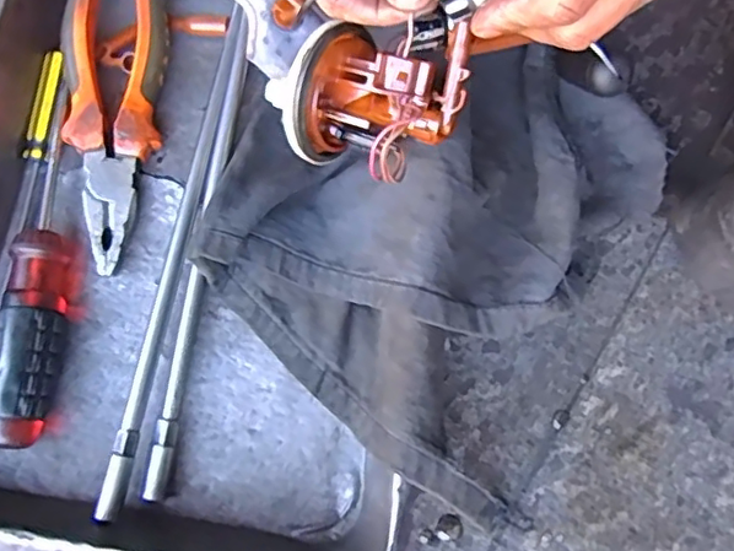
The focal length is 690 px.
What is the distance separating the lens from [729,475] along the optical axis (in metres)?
0.373

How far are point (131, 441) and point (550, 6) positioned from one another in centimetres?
26.2

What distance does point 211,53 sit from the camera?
38.8cm

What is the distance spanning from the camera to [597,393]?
1.233 feet

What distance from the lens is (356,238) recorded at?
360 millimetres

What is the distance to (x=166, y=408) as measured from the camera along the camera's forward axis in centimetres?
33.8

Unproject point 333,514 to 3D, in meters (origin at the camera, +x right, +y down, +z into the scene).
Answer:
(-0.018, 0.112, 0.345)

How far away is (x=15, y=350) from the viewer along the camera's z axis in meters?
0.317

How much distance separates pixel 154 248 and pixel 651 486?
0.923 ft

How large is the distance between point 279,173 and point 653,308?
0.214m

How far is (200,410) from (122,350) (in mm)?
52

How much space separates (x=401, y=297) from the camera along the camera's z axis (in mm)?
325

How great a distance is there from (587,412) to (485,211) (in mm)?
115

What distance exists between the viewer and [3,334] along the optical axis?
32.1 cm

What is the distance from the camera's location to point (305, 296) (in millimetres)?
366

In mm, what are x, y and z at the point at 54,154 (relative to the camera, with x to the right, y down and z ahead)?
(-170, -67, 356)

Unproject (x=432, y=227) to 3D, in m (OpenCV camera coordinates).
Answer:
(0.030, -0.025, 0.329)

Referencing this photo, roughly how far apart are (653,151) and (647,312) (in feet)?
0.289
